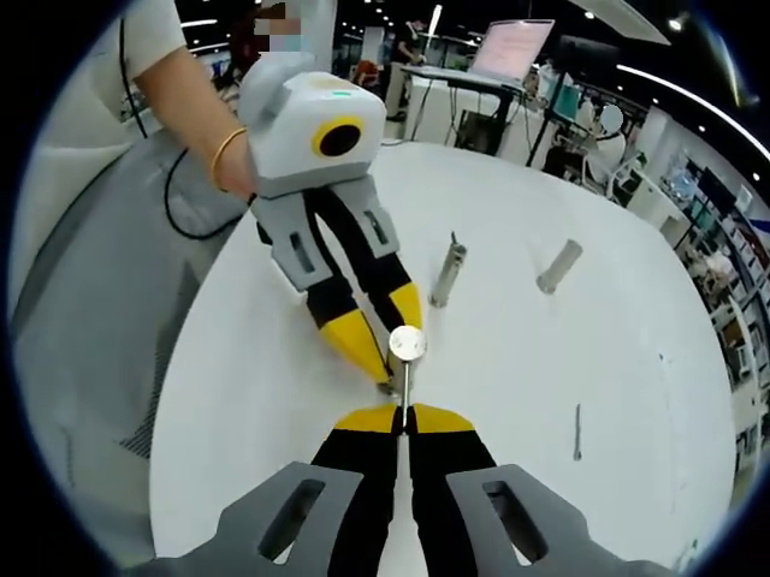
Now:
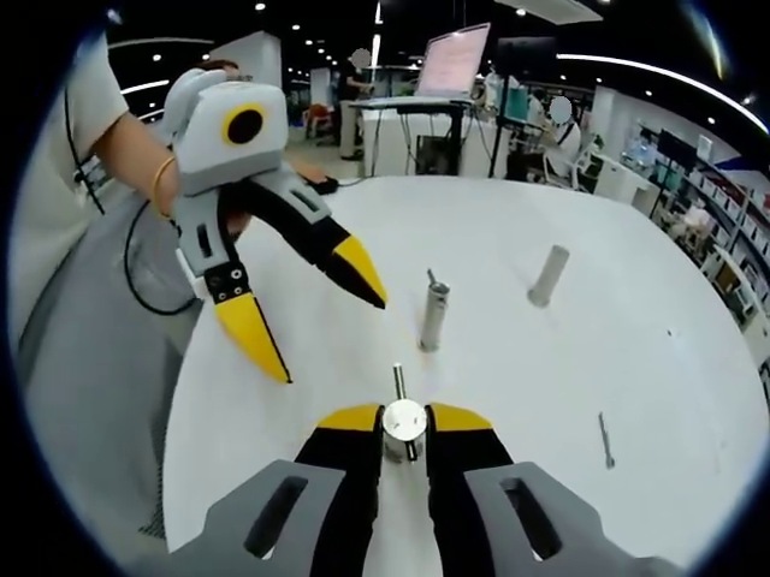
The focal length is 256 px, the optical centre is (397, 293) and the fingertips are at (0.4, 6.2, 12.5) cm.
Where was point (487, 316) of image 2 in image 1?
[496, 288]
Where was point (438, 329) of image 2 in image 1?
[449, 287]
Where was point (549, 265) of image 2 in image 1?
[561, 257]
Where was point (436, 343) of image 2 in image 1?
[445, 300]
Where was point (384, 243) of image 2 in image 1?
[412, 201]
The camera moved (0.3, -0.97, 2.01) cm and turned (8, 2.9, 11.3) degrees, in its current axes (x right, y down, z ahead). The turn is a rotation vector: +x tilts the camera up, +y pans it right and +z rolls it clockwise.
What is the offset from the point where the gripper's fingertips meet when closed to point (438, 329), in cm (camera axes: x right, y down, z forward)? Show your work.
Match in image 1: (449, 287)
Lens distortion: too large to triangulate
Estimated depth ≈ 18.1 cm
Right of the camera = (x - centre x) · depth / focal length = (438 - 397) · 18.1 / 256 = 2.9 cm
Down from the camera = (y - centre y) · depth / focal length = (329 - 293) · 18.1 / 256 = 2.5 cm
Offset = (right, down, depth) - fingertips = (2.9, 2.5, 18.1) - (0.4, 6.2, 12.5) = (2.5, -3.7, 5.6) cm
Would the fingertips close on that exact spot? no
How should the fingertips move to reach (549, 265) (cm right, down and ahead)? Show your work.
Match in image 1: (561, 257)
Lens distortion: too large to triangulate
Estimated depth ≈ 21.0 cm
Right of the camera ≈ 14.3 cm
Down from the camera ≈ -2.7 cm
Offset = (right, down, depth) - fingertips = (14.3, -2.7, 21.0) - (0.4, 6.2, 12.5) = (13.9, -8.9, 8.5) cm
Would the fingertips close on that exact spot? no
